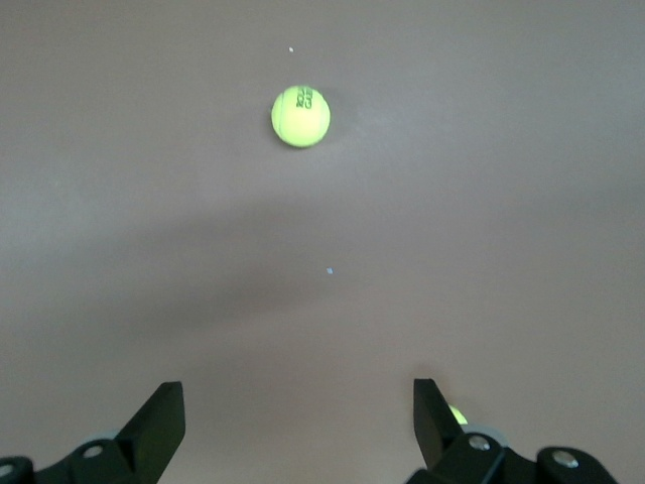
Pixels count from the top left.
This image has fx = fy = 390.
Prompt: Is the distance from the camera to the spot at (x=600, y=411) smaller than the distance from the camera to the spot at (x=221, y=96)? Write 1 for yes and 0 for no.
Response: 0

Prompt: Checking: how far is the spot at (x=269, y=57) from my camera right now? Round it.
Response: 19in

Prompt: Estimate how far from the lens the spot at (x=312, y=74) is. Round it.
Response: 19in

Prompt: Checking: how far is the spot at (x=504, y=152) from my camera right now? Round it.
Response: 20in

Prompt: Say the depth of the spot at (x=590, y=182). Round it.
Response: 21in

